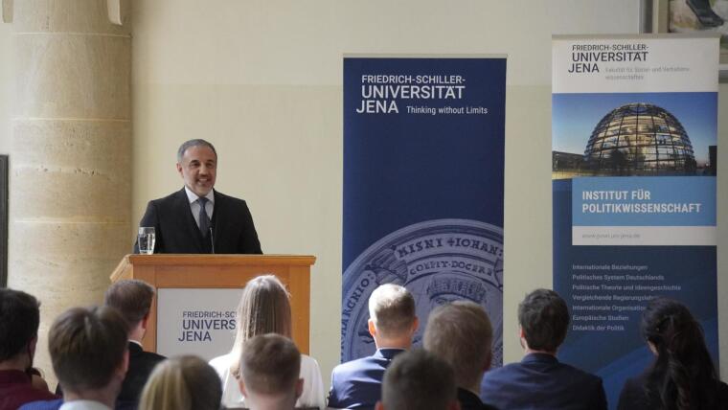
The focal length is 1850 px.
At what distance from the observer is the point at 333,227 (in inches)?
566

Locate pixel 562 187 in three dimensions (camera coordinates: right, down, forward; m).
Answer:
(1.12, -0.10, 10.44)

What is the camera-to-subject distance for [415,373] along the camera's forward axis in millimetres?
4261

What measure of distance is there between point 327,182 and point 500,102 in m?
4.49

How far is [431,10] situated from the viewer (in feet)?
47.0

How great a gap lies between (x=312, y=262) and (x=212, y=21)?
6.77 meters

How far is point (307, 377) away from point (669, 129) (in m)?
4.19

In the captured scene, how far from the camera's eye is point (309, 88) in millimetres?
14360

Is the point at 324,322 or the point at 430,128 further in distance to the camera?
the point at 324,322

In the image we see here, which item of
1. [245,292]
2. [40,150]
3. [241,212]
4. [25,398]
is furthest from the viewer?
[40,150]

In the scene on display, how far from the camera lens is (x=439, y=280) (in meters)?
9.98

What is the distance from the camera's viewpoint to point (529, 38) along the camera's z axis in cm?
1419

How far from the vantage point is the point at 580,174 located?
10394mm

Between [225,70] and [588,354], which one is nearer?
[588,354]

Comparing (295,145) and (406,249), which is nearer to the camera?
(406,249)

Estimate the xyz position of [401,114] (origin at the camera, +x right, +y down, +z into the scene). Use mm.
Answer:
(206, -493, 10092)

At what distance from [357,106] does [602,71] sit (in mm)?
1424

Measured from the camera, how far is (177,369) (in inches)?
172

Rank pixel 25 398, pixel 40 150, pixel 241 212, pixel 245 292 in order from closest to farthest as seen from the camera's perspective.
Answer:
1. pixel 25 398
2. pixel 245 292
3. pixel 241 212
4. pixel 40 150

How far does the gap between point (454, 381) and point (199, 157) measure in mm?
5395

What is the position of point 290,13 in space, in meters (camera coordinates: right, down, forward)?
(-0.57, -1.49, 14.45)

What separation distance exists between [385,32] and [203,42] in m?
1.45

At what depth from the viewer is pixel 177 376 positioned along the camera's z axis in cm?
434
